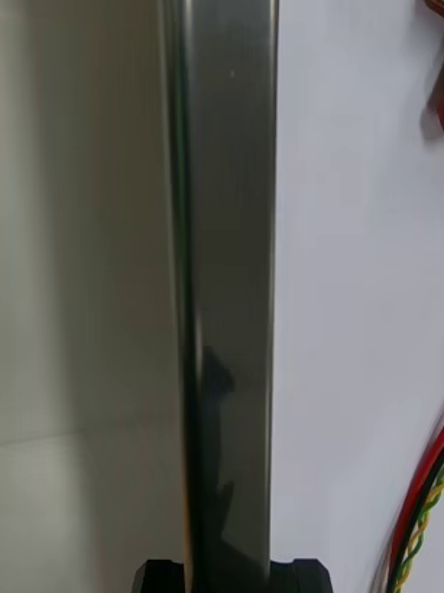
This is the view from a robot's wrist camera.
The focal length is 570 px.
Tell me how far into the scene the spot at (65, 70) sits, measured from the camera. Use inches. approx. 3.6 in
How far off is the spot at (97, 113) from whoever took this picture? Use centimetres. approx. 9.6 cm
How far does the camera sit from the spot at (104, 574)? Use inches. approx. 5.0 in
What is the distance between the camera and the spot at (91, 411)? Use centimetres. approx. 11.3 cm
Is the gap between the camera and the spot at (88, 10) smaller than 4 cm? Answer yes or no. no
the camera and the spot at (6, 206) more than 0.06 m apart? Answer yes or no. yes
